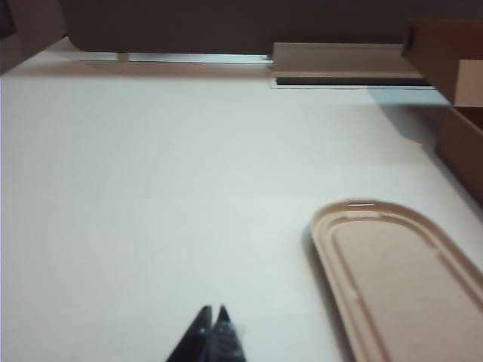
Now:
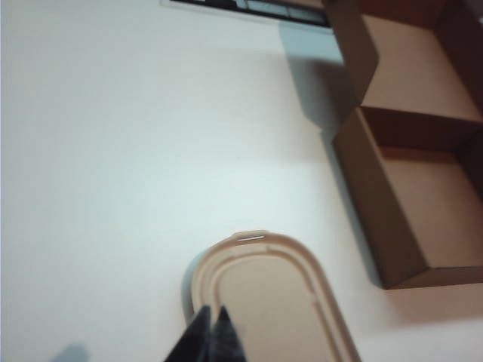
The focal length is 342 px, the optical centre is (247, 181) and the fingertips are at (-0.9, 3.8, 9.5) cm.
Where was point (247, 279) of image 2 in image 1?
[363, 234]
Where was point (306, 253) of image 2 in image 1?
[421, 218]
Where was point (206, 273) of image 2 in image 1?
[322, 226]
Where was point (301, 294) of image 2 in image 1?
[422, 249]
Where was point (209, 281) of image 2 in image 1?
[325, 232]
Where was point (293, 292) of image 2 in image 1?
[414, 246]
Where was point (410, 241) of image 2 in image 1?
out of view
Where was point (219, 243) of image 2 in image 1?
[330, 203]
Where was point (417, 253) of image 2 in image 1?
out of view
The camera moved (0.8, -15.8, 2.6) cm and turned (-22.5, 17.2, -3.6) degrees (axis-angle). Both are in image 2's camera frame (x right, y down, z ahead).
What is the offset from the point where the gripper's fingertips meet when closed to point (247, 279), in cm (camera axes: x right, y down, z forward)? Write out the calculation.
Same point in image 1: (363, 234)
Lens distortion: small
With the camera's turn undone = (363, 234) rotated by (22.5, -17.2, 3.6) degrees = (257, 101)
Disparity in y = 101 - 279 = -178 px
Pixels from centre = 101 - 181 = -80 px
Depth = (focal length × move down - pixels from centre × move ahead) / disparity = (342 × (-15.8) - (-80) × 2.6) / (-178) = (-5403.6 - (-208)) / (-178) = -5195.6 / (-178) = 29.2 cm
Right of the camera = (x - centre x) × depth / focal length = (247 - 247) × 29.2 / 342 = 0.0 cm
Down from the camera = (y - centre y) × depth / focal length = (279 - 181) × 29.2 / 342 = 8.4 cm
From the fingertips = (right, down, depth) - fingertips = (0.0, 8.4, 29.2) - (-0.9, 3.8, 9.5) = (0.9, 4.6, 19.7) cm
If I closed now, would that point be between the fingertips? no
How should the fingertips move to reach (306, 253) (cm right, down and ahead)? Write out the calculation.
Same point in image 1: (421, 218)
Lens distortion: small
With the camera's turn undone = (421, 218) rotated by (22.5, -17.2, 3.6) degrees = (310, 90)
Disparity in y = 90 - 253 = -163 px
Pixels from centre = 90 - 181 = -91 px
Depth = (focal length × move down - pixels from centre × move ahead) / disparity = (342 × (-15.8) - (-91) × 2.6) / (-163) = (-5403.6 - (-236.6)) / (-163) = -5167 / (-163) = 31.7 cm
Right of the camera = (x - centre x) × depth / focal length = (306 - 247) × 31.7 / 342 = 5.5 cm
Down from the camera = (y - centre y) × depth / focal length = (253 - 181) × 31.7 / 342 = 6.7 cm
From the fingertips = (right, down, depth) - fingertips = (5.5, 6.7, 31.7) - (-0.9, 3.8, 9.5) = (6.4, 2.9, 22.2) cm
If I closed now, would that point be between the fingertips? no
